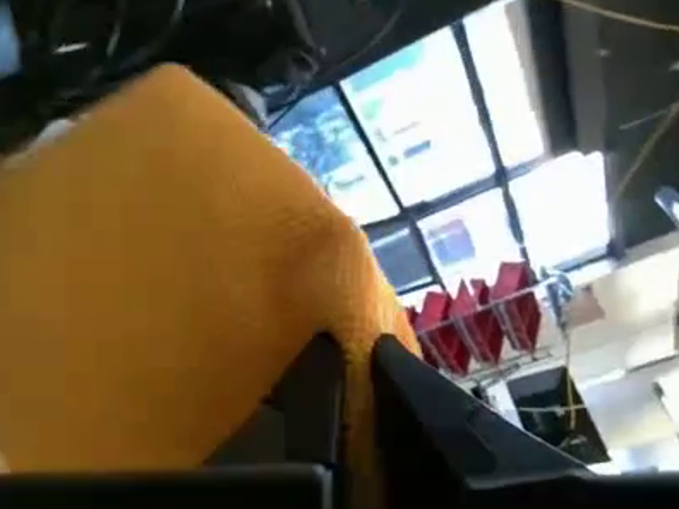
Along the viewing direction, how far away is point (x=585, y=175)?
about 4417 millimetres

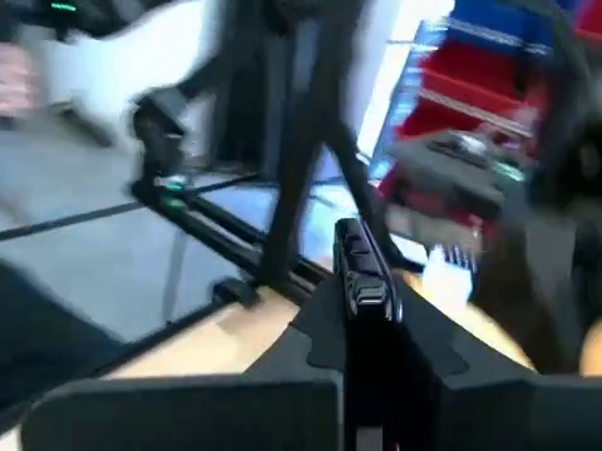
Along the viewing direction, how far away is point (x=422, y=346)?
about 67 millimetres

